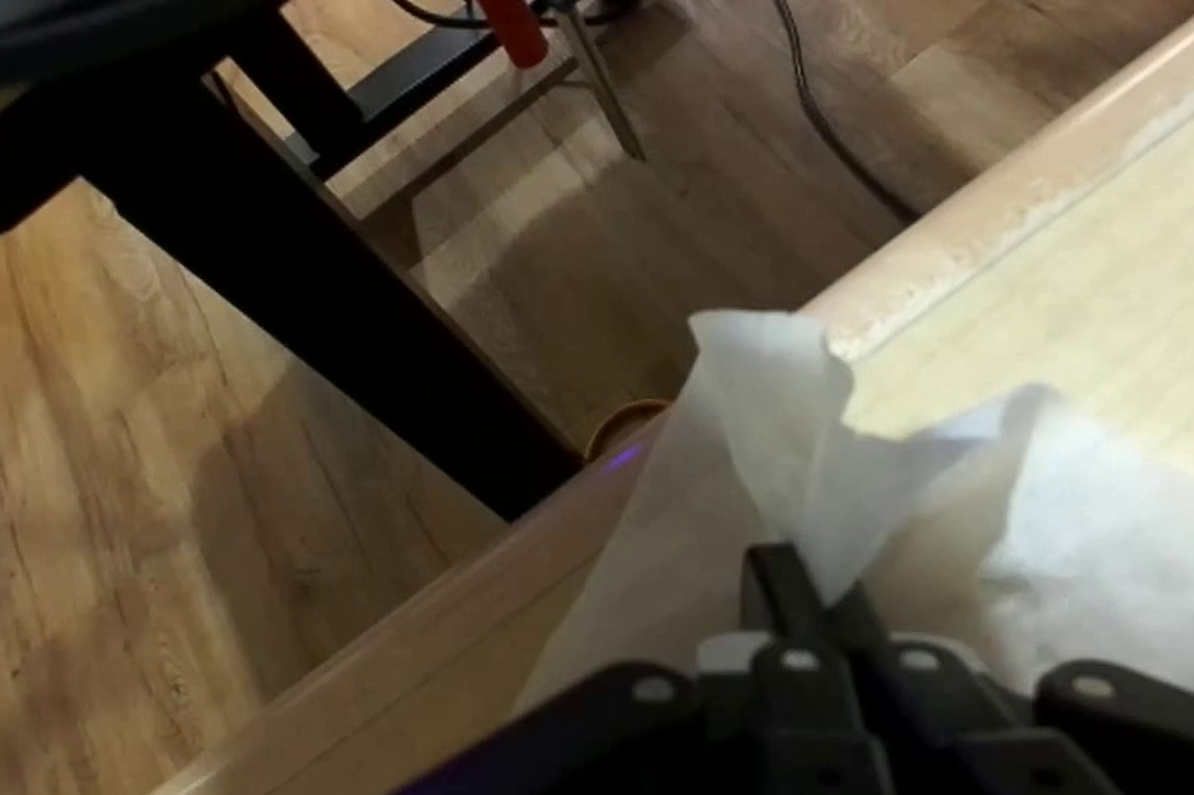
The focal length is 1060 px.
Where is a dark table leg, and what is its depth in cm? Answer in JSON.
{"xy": [213, 190], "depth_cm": 54.2}
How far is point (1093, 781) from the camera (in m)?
0.097
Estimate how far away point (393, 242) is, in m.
1.415
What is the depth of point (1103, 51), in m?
1.106
